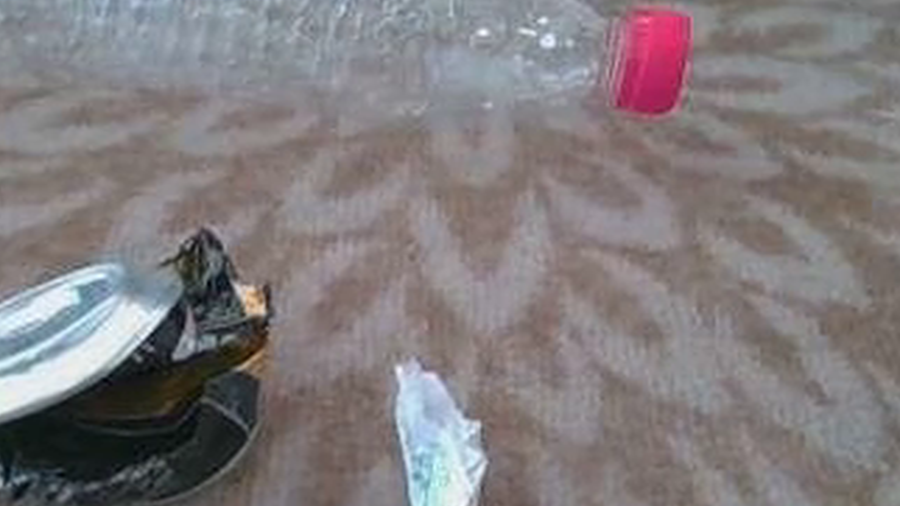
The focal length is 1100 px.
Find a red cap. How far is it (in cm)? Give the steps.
Pixel: (655, 34)
Edges: (645, 112), (660, 10)
Size in pixels = sqrt((660 - 645)^2 + (112 - 10)^2) = 103 px
Physical size ≈ 3.1 cm
Distance = focal length * physical size / size in pixels = 1100 * 3.1 / 103 = 33.1 cm
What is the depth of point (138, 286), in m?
0.241
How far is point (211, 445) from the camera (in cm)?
26.0
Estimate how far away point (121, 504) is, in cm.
26.1
